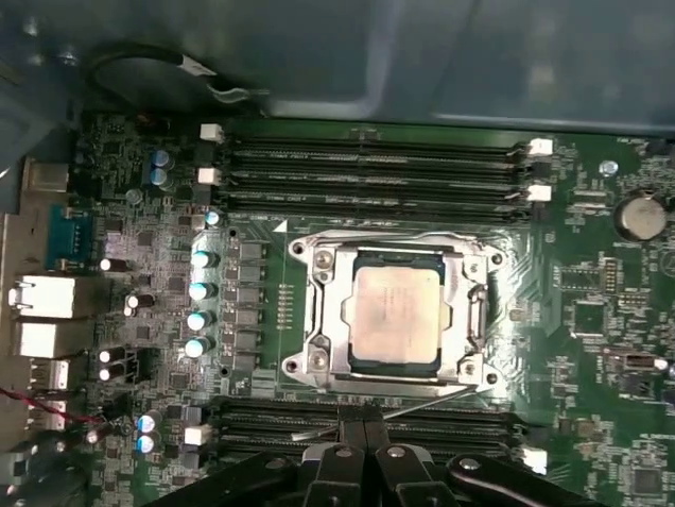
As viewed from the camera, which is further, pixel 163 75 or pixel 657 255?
pixel 657 255

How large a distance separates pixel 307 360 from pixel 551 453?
0.400 ft

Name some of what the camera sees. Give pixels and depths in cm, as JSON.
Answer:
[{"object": "silver cpu cover", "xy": [329, 319], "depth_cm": 19.3}]

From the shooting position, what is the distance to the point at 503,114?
19.1cm

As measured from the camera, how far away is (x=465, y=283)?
0.193 meters

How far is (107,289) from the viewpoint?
0.199 metres

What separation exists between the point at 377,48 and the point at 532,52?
0.168ft

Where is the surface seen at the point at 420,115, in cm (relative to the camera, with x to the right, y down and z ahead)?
(3.8, -6.4, 19.5)

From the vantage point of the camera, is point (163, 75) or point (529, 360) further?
point (529, 360)

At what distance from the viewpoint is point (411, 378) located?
0.191 m

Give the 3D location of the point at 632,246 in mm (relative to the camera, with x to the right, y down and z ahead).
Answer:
(140, -3, 199)

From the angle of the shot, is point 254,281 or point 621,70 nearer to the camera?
point 621,70

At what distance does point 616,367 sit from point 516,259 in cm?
6.8

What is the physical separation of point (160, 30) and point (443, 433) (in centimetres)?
19.7

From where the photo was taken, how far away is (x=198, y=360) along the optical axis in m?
0.198

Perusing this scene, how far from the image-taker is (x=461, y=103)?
18.3 cm

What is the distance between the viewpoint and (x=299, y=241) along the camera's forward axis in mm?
199

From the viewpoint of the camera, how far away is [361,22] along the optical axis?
13.1cm
